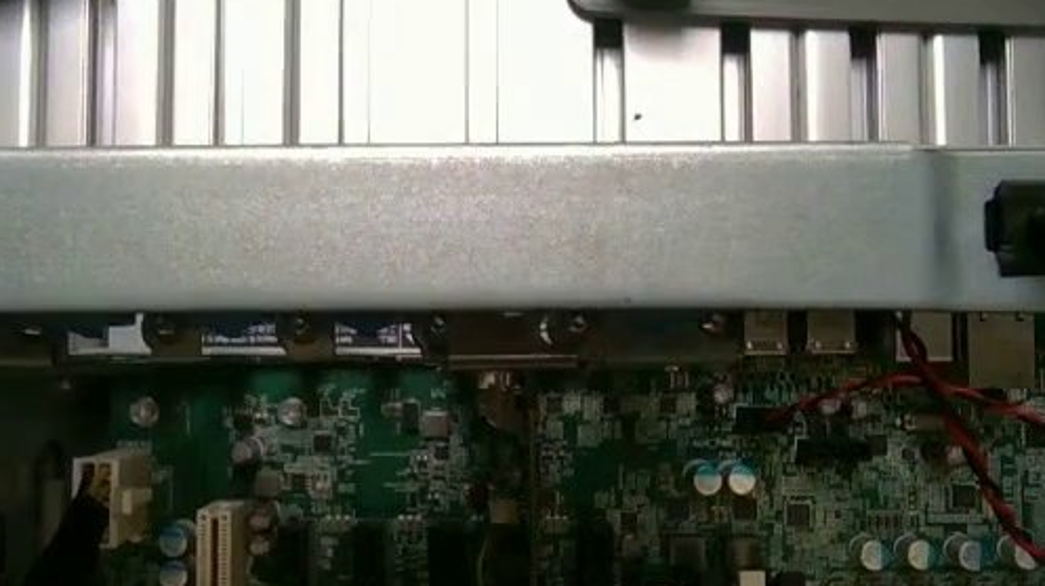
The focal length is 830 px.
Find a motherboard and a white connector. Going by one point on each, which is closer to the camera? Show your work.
Motherboard: pixel (343, 536), depth ≈ 23.1 cm
White connector: pixel (114, 477), depth ≈ 20.9 cm
Comparison: 20.9 < 23.1
Closer: white connector
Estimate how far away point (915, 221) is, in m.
0.081
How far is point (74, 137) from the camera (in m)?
0.254
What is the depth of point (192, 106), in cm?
25.4
